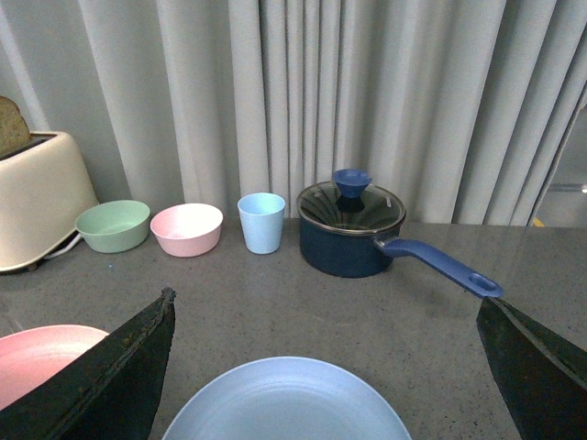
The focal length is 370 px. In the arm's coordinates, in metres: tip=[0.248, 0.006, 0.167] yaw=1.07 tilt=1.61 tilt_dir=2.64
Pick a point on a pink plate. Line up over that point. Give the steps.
Pink plate: pixel (37, 352)
Spot straight below the gripper: below the picture
Offset right in the picture ≈ -0.297 m
Offset up in the picture ≈ 0.207 m
Picture right, in the arm's axes = (cos(yaw), sin(yaw)) = (cos(1.07), sin(1.07)) = (0.480, 0.877)
Picture up, in the arm's axes = (-sin(yaw), cos(yaw)) = (-0.877, 0.480)
Move = offset right * picture right + offset up * picture up = -0.297 * (0.480, 0.877) + 0.207 * (-0.877, 0.480) = (-0.324, -0.161) m
Target = tip + move = (0.248, 0.006) + (-0.324, -0.161) = (-0.076, -0.155) m
Length of the move = sqrt((-0.324)^2 + (-0.161)^2) = 0.362 m
Lined up already (within 0.02 m)? 0.362 >= 0.02, so no
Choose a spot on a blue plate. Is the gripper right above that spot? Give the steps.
Blue plate: pixel (286, 403)
Spot straight below the gripper: below the picture
Offset right in the picture ≈ -0.022 m
Offset up in the picture ≈ 0.160 m
Picture right, in the arm's axes = (cos(yaw), sin(yaw)) = (cos(1.07), sin(1.07)) = (0.480, 0.877)
Picture up, in the arm's axes = (-sin(yaw), cos(yaw)) = (-0.877, 0.480)
Move = offset right * picture right + offset up * picture up = -0.022 * (0.480, 0.877) + 0.160 * (-0.877, 0.480) = (-0.151, 0.058) m
Target = tip + move = (0.248, 0.006) + (-0.151, 0.058) = (0.097, 0.064) m
Length of the move = sqrt((-0.151)^2 + 0.058^2) = 0.162 m
Lined up (within 0.02 m)? 0.162 >= 0.02, so no
